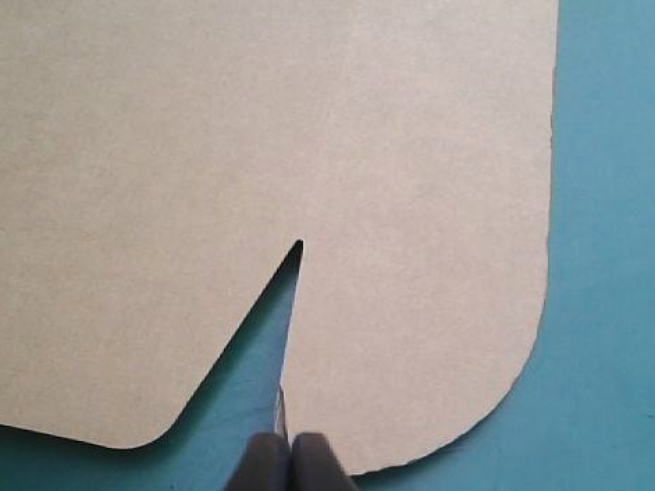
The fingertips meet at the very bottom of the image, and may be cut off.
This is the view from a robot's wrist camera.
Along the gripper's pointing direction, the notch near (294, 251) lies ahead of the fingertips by 7in.
